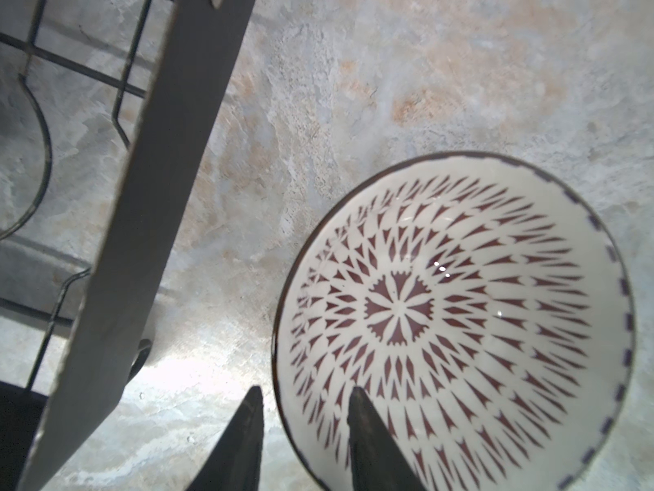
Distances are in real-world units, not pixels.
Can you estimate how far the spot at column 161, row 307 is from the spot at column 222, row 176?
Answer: 67 millimeters
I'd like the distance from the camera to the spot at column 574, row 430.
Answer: 101 millimeters
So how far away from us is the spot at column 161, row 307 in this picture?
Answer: 131 millimeters
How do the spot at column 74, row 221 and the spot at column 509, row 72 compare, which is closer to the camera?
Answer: the spot at column 74, row 221
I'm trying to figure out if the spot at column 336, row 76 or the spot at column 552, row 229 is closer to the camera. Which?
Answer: the spot at column 552, row 229
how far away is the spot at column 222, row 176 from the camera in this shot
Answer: 131 millimeters
